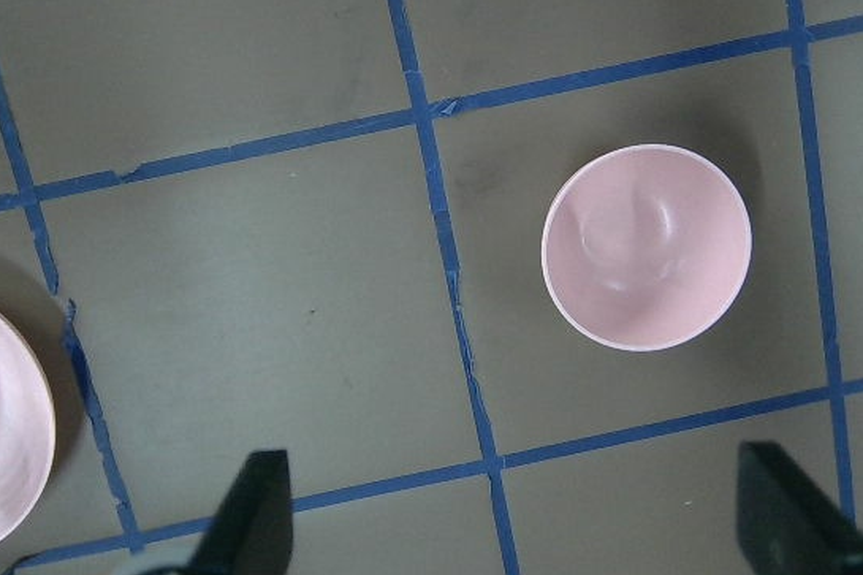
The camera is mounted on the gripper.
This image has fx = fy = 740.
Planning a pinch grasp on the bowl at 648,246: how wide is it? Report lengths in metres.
0.12 metres

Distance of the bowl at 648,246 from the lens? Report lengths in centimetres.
46 centimetres

